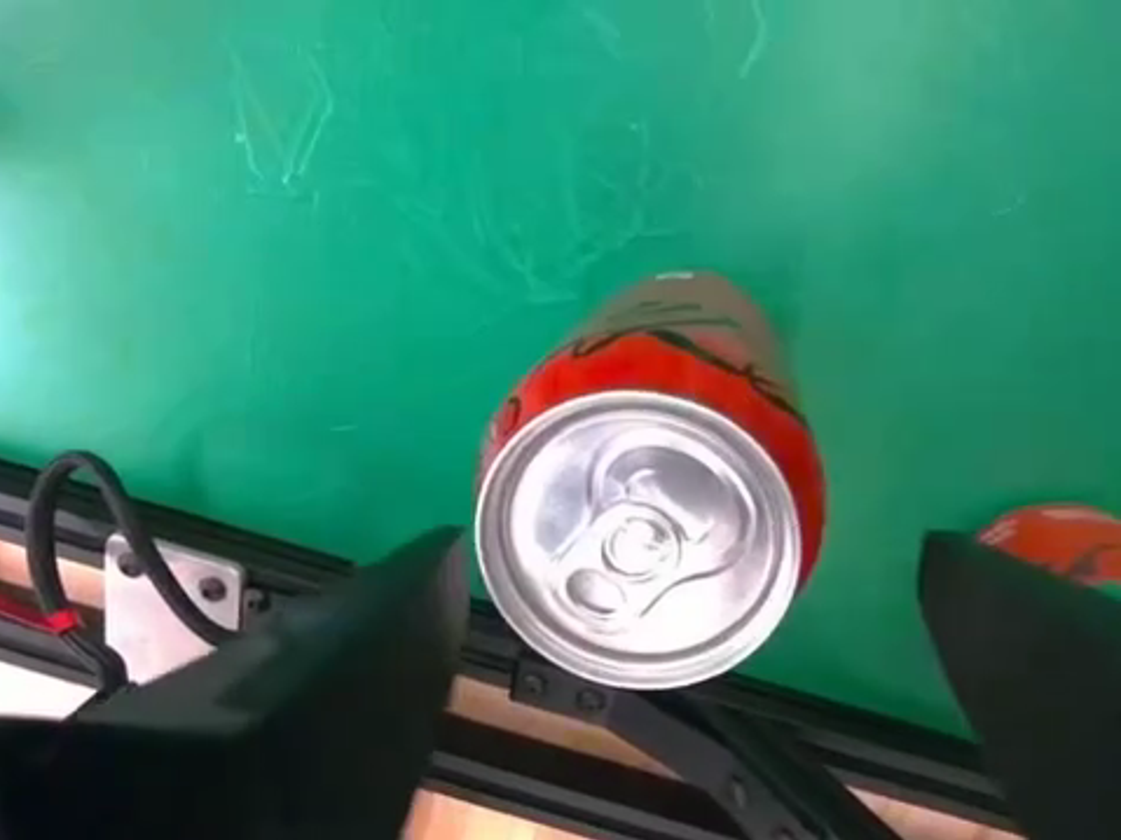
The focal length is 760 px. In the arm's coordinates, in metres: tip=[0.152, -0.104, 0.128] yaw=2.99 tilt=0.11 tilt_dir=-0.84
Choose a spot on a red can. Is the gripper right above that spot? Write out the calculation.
Red can: pixel (649, 478)
Spot straight below the gripper: (697, 548)
Gap right in the picture ≈ -0.007 m
Gap up in the picture ≈ 0.011 m
Picture right, in the arm's axes = (cos(yaw), sin(yaw)) = (cos(2.99), sin(2.99)) = (-0.989, 0.151)
Picture up, in the arm's axes = (-sin(yaw), cos(yaw)) = (-0.151, -0.989)
Move = gap right · picture right + gap up · picture up = -0.007 · (-0.989, 0.151) + 0.011 · (-0.151, -0.989) = (0.005, -0.012) m
Target = tip + move = (0.152, -0.104) + (0.005, -0.012) = (0.157, -0.116) m
Length of the move = √(0.005² + (-0.012)²) = 0.013 m
Lined up (within 0.02 m)? 0.013 < 0.02, so yes
